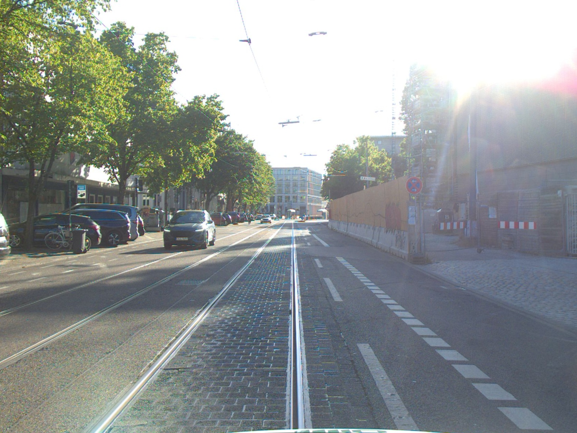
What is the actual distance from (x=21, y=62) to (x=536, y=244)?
19.4m

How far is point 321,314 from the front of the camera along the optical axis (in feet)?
29.2

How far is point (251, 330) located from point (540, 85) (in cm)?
4338

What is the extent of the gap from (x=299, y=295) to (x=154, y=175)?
106ft

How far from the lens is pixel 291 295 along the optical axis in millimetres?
10960

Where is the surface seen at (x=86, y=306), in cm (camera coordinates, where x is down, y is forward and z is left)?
(138, 947, 323)

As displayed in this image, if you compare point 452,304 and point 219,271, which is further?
point 219,271

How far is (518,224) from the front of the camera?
21.6 meters

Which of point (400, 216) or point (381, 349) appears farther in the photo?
point (400, 216)

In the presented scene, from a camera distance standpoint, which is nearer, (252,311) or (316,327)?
(316,327)

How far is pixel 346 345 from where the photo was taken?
6.78 meters

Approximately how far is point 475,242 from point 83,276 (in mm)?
18868

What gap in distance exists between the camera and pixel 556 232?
21203 mm

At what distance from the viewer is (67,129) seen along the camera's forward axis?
82.2 feet

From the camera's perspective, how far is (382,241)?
28.3 metres

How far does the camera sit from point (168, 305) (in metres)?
9.54

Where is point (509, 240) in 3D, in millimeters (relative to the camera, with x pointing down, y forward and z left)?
(1001, 24890, -9585)

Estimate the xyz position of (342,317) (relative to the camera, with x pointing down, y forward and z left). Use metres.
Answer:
(1.44, 8.73, -0.81)

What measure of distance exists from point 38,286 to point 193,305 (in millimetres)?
4251

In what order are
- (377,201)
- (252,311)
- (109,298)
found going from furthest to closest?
(377,201)
(109,298)
(252,311)

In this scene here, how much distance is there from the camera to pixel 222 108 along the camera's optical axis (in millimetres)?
36814

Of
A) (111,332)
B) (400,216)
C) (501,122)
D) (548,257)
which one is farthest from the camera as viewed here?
(501,122)

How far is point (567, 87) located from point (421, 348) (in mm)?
40238
